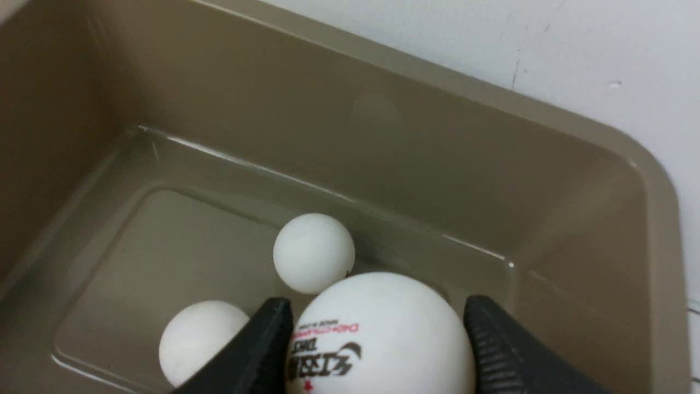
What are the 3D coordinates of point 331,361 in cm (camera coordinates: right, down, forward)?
(-0.5, 2.8, 9.1)

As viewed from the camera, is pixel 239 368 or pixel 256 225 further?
pixel 256 225

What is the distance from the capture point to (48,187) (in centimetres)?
24.2

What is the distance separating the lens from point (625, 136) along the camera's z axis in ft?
0.698

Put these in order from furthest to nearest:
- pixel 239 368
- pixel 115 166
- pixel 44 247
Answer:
1. pixel 115 166
2. pixel 44 247
3. pixel 239 368

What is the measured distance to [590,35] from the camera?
203 millimetres

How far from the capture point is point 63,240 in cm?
24.4

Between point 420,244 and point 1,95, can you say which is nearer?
point 1,95

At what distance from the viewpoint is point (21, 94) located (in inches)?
8.43

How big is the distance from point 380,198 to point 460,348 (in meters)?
0.187

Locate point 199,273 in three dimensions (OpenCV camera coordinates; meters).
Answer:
(-0.080, 0.033, 0.246)

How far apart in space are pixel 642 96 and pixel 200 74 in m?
0.206

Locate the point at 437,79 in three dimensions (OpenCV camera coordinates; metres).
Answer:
(0.033, -0.055, 0.217)

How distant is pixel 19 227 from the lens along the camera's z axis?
232mm

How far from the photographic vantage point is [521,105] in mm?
215

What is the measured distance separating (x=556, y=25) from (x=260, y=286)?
0.179 m

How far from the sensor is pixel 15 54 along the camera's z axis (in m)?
0.206

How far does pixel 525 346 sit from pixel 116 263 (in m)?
0.212

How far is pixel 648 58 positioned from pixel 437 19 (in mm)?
89

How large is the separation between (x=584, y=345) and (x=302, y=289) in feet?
0.406

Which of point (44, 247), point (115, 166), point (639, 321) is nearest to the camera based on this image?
point (639, 321)

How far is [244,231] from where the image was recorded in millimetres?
261

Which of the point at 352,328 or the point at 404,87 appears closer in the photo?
the point at 352,328
